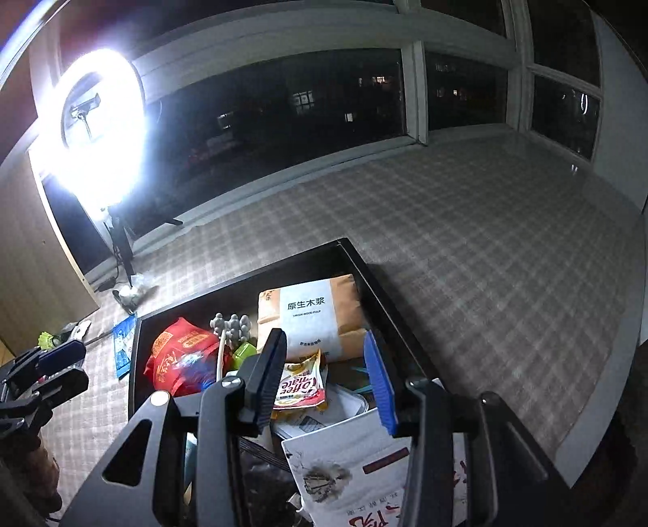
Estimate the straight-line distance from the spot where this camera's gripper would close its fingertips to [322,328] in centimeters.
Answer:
10.9

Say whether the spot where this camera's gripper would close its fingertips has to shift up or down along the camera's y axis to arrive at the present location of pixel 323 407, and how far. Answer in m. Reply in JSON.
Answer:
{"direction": "down", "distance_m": 0.081}

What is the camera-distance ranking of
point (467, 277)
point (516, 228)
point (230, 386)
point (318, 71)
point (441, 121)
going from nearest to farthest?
point (230, 386)
point (467, 277)
point (516, 228)
point (318, 71)
point (441, 121)

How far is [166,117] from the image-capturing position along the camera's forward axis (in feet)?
1.278

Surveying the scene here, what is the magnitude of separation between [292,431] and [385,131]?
0.761m

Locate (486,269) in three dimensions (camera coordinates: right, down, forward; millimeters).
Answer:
(239, -1, 312)

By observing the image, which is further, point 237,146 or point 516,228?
point 237,146

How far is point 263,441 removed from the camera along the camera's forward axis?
0.169 metres

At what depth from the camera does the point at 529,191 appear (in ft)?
1.431

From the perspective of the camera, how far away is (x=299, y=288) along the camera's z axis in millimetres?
274

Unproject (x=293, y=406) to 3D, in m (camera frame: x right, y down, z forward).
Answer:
(-0.025, 0.115, 0.187)

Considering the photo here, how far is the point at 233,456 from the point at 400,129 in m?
0.833

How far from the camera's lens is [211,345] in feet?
0.799

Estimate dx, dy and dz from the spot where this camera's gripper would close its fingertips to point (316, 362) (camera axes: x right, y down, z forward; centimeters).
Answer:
(-0.7, 4.8, 8.9)

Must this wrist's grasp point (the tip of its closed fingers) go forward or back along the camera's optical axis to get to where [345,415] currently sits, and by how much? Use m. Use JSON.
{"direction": "forward", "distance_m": 0.055}

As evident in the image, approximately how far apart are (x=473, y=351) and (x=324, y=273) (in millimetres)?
217

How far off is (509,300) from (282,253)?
35.4 centimetres

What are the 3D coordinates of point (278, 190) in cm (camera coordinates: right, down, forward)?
(-10.7, -19.0, 57.0)

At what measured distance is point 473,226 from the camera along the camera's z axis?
0.381 meters

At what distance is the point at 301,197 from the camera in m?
0.528

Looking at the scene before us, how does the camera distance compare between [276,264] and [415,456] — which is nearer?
[415,456]

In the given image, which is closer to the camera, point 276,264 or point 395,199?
point 276,264

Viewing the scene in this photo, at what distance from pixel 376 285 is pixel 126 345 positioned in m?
0.401

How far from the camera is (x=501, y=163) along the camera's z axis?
547 mm

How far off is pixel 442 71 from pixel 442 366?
35.10 inches

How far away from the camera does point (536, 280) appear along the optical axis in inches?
10.92

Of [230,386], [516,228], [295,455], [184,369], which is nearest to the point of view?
[230,386]
